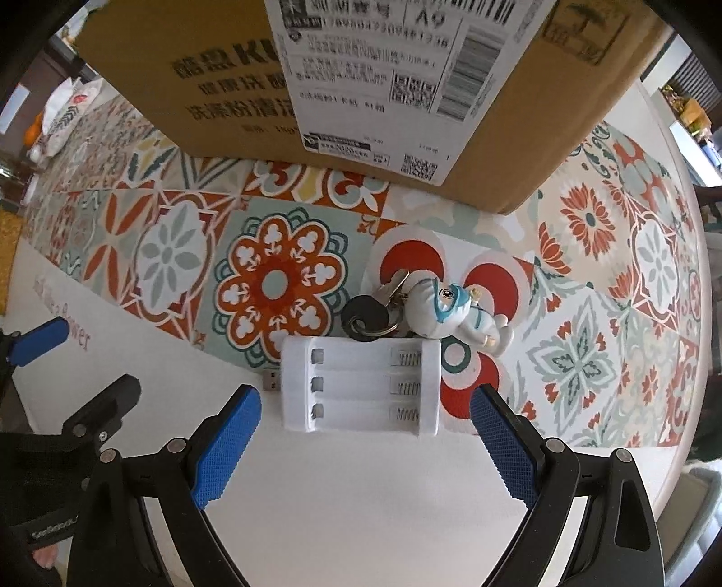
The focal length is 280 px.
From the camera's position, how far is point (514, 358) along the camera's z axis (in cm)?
13.0

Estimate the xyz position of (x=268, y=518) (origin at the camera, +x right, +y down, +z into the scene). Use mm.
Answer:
(-60, 129, 130)

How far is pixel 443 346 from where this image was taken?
0.439 ft

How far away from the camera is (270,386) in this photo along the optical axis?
0.14 meters

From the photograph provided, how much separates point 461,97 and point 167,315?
0.19 m

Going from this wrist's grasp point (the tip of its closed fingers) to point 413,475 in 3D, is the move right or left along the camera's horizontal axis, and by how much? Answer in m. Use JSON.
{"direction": "right", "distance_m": 0.025}

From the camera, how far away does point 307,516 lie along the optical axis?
0.13 m

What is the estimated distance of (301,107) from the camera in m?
0.09

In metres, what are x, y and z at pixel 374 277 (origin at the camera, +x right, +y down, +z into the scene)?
(0.005, -0.017, 0.140)

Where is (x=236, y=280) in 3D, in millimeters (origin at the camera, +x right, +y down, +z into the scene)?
(-73, -17, 145)

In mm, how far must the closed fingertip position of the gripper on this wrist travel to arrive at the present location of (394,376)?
14

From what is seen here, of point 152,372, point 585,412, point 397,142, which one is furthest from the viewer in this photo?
point 152,372

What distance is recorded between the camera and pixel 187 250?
0.494 ft

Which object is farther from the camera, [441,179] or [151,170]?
[151,170]

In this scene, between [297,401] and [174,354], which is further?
[174,354]

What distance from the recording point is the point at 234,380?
0.458 ft

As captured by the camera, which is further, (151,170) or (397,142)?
(151,170)

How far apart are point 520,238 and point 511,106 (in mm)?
89

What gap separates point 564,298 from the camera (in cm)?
13.1

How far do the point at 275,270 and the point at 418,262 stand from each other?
76mm

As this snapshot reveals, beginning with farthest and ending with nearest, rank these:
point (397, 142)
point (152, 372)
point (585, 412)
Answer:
point (152, 372) → point (585, 412) → point (397, 142)

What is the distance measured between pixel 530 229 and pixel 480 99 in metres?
0.10

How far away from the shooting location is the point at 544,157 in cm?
7.7

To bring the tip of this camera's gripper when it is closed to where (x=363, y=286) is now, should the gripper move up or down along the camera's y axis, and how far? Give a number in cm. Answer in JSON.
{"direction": "up", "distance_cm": 4.9}

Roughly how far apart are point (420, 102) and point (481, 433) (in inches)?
5.00

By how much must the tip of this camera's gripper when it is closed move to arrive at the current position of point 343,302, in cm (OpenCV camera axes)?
(-1.2, -4.1, 1.1)

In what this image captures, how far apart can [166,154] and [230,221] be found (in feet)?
0.39
